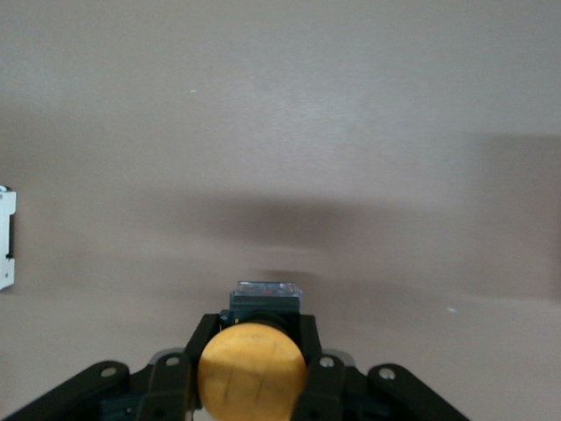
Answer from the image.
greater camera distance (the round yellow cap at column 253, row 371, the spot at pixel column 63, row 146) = spot at pixel column 63, row 146
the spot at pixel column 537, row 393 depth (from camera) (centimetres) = 24.5
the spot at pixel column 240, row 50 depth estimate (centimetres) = 22.7
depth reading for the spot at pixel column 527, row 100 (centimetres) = 21.8
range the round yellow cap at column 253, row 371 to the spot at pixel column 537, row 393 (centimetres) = 24.8
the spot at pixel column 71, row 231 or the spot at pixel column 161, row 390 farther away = spot at pixel column 71, row 231
